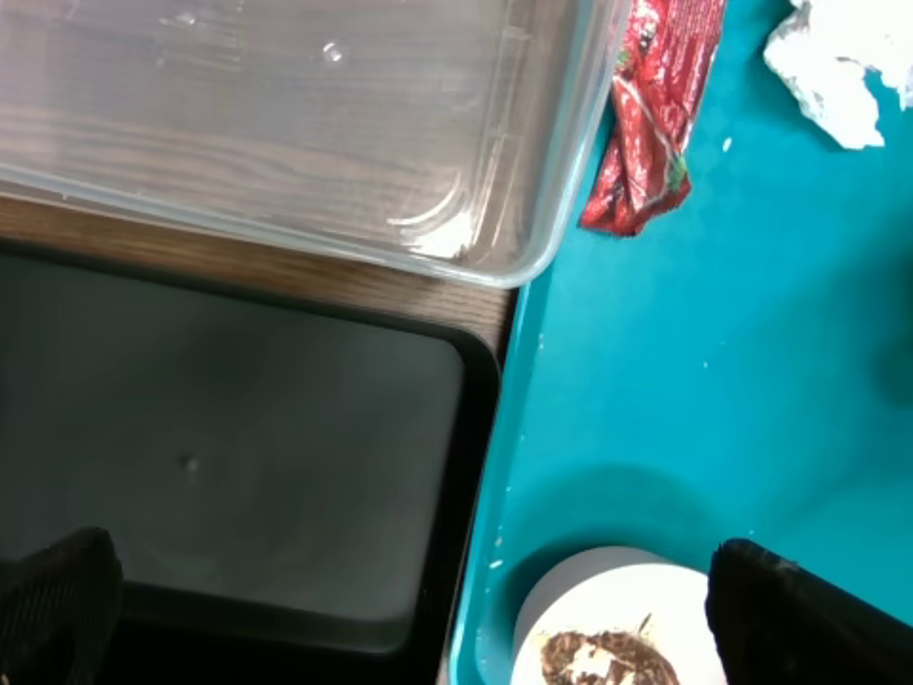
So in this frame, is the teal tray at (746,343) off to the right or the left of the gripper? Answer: right
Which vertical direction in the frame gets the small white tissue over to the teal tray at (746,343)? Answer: down
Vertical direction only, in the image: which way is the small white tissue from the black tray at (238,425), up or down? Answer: up
